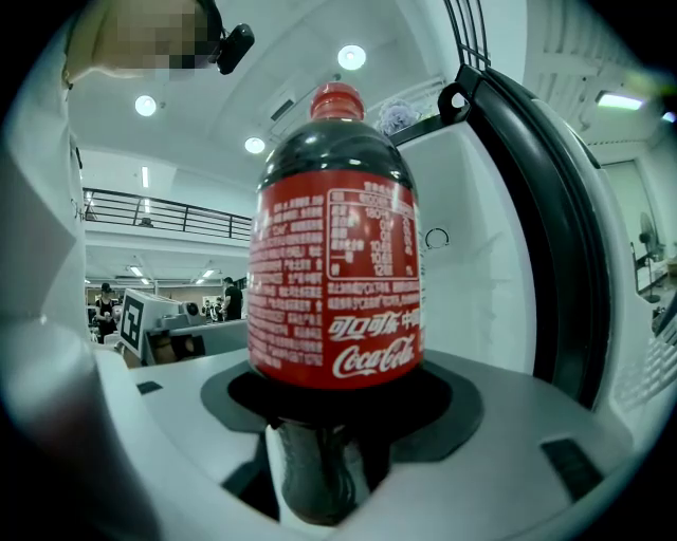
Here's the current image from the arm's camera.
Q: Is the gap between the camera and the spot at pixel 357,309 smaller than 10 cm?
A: Yes.
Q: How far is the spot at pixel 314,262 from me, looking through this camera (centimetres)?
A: 6.2 cm.
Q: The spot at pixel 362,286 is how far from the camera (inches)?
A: 2.5 in.
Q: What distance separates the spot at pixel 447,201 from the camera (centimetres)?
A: 22.7 cm.
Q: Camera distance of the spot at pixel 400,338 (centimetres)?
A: 6.5 cm.
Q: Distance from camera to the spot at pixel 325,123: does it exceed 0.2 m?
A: No.
